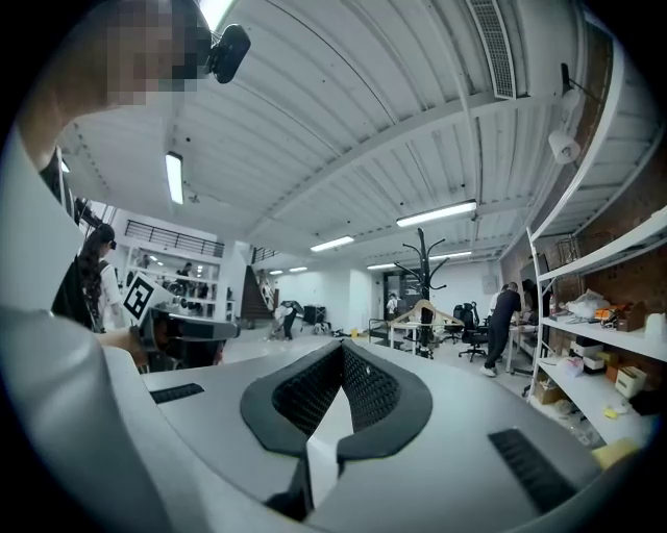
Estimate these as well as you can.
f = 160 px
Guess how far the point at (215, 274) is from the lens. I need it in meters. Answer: 3.372 m, roughly.
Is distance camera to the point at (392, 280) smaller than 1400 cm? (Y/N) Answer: Y
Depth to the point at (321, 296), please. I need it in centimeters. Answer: Close to 560.1 cm.
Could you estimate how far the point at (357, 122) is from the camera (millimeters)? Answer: Depth: 1217 mm.
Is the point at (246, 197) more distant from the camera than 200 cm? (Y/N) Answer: Y
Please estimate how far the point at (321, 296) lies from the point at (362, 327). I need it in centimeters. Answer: Best guess: 179.8 cm.
